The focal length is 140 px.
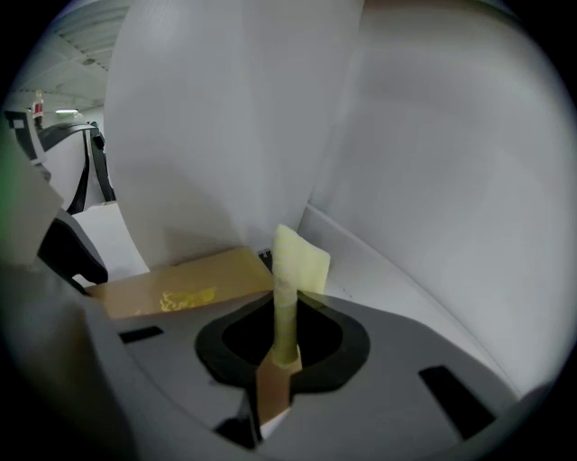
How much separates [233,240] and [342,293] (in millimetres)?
177

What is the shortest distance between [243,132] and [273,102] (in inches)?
1.60

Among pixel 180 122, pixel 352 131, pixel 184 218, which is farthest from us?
pixel 352 131

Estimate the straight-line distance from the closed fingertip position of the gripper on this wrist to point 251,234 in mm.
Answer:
90

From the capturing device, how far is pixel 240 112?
88 mm

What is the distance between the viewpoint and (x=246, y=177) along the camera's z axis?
5.05 inches

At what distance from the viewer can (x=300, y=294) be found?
91 mm

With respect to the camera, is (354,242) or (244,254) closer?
(244,254)

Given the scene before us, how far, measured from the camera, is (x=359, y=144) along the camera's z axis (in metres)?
0.164

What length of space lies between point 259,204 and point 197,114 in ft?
0.352

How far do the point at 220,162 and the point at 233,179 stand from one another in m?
0.020

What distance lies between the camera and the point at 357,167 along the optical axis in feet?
0.575

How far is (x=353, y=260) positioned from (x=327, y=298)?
0.384 ft

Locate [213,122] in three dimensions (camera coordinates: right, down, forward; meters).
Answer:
(-0.058, -0.081, 0.081)

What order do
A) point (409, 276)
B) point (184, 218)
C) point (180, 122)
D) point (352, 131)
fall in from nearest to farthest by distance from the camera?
point (180, 122) → point (184, 218) → point (409, 276) → point (352, 131)

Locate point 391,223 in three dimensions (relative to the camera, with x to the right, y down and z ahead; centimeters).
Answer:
(13.6, -0.4, 15.4)

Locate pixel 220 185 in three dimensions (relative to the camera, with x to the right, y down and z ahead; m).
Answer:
(-0.063, -0.039, 0.116)

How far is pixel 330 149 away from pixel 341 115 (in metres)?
0.051

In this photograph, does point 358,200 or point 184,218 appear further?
point 358,200

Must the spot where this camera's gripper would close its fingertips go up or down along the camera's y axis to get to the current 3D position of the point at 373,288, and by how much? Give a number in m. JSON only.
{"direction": "down", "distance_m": 0.034}

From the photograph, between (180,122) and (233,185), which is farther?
(233,185)

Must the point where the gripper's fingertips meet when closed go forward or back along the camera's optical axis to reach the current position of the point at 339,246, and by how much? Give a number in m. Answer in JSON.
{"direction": "forward", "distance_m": 0.092}

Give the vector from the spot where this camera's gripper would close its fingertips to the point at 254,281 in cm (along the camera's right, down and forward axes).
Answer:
(-2.7, 0.2, 2.2)

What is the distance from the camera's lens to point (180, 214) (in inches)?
4.13

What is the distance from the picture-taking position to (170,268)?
0.373 ft

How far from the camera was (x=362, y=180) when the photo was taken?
17.4 centimetres

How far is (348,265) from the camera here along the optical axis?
0.625 ft
